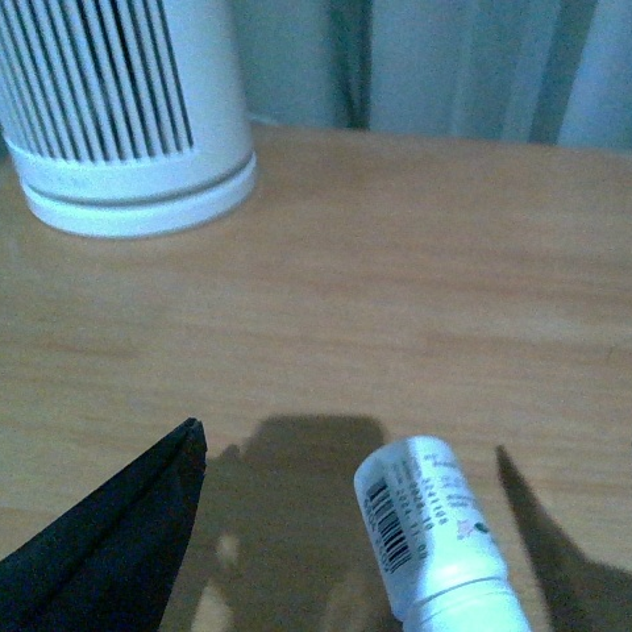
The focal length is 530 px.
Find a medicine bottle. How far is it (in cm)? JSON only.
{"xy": [427, 536], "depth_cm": 11.7}
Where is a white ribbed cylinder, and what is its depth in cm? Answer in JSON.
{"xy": [115, 105], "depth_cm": 22.4}
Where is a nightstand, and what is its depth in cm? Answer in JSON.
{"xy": [504, 263], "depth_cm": 25.2}
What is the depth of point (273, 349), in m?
0.200
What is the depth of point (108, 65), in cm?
21.5
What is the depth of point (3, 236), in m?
0.252
